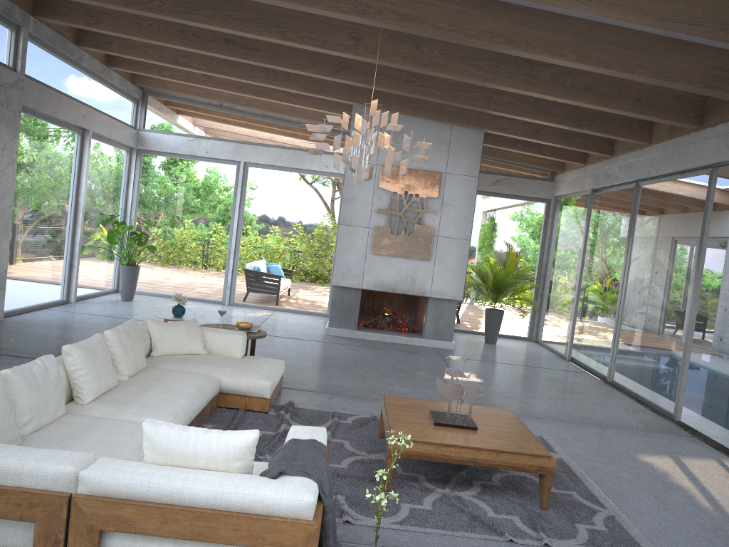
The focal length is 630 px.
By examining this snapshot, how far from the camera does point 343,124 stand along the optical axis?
4.12 metres

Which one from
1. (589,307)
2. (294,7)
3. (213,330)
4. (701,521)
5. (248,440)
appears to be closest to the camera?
(248,440)

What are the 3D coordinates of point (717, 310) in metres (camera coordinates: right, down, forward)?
(7.55, 0.80, 13.51)

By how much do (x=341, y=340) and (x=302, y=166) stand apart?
12.7 feet

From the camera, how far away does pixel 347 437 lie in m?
4.88

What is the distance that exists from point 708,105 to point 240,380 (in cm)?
550

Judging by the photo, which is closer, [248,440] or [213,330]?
[248,440]

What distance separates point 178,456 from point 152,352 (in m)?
3.05

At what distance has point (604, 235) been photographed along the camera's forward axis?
30.9 ft

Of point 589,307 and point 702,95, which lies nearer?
point 702,95

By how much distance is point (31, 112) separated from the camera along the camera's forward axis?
8091mm

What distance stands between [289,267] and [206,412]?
23.4 feet

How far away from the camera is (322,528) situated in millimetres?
2685

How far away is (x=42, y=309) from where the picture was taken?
29.6ft

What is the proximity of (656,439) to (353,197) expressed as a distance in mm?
5424

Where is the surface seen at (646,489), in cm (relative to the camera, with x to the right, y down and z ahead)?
(203, 156, 455)

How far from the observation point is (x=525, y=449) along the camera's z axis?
13.1 ft

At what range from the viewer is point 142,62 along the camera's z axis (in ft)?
32.7

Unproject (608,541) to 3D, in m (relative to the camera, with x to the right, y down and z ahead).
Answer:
(1.39, 1.53, 3.59)

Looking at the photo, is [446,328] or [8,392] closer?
[8,392]

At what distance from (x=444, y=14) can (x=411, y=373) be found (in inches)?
160

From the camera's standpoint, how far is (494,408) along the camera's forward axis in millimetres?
4951

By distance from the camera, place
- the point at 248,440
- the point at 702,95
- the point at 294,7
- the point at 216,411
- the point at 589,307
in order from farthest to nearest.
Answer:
the point at 589,307 → the point at 702,95 → the point at 294,7 → the point at 216,411 → the point at 248,440
